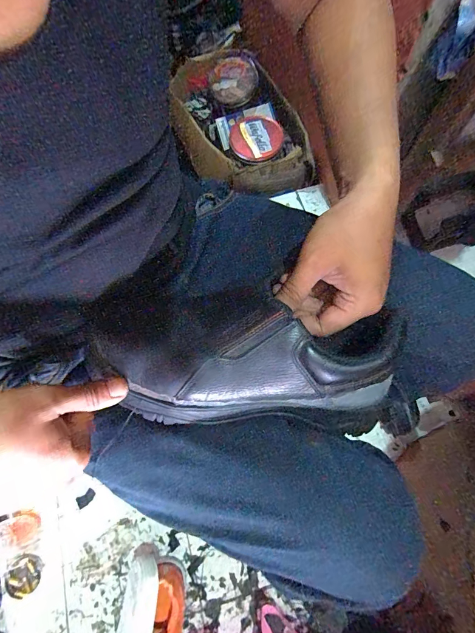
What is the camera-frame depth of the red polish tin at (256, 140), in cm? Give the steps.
Opposite edges: (229, 139), (284, 139)
Actual span across the view ≈ 15.3 cm
Apparent span = 284 − 229 = 55 px
Focal length ≈ 340 px
Depth = focal length × actual span ÷ apparent span = 340 × 15.3 ÷ 55 = 94.6 cm
